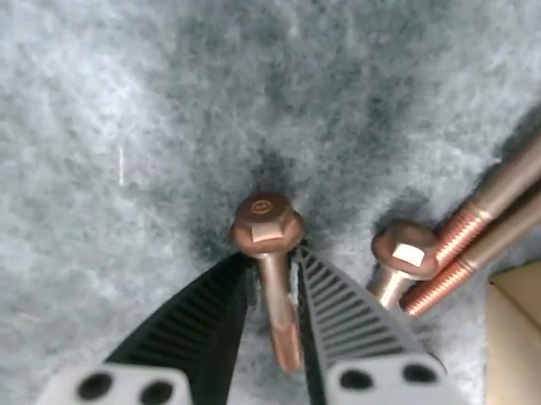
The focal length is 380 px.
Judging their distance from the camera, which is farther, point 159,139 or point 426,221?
point 426,221

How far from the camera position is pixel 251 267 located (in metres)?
0.112

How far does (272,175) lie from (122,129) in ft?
0.129

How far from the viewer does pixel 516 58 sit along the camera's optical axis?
0.102m

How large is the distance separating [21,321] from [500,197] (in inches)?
5.70

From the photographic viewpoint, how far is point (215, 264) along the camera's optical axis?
113 mm

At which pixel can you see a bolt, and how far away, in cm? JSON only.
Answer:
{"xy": [275, 303], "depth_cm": 11.4}

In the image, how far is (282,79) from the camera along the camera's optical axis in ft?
0.305

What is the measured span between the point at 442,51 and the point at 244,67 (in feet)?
0.166

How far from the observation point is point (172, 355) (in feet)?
0.282

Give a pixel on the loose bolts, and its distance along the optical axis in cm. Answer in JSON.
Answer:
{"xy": [405, 256], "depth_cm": 11.2}

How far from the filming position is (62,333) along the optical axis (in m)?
0.117

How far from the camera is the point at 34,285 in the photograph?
0.107 m

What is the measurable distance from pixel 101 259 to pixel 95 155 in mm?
31

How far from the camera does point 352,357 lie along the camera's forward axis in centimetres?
8.1

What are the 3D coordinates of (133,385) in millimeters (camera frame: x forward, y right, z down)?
(73, -26, 35)

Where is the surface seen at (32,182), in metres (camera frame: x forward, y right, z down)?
(0.093, -0.058, -0.005)

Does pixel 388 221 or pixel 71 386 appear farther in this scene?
pixel 388 221

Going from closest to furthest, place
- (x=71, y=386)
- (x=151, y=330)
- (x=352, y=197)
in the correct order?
(x=71, y=386), (x=151, y=330), (x=352, y=197)
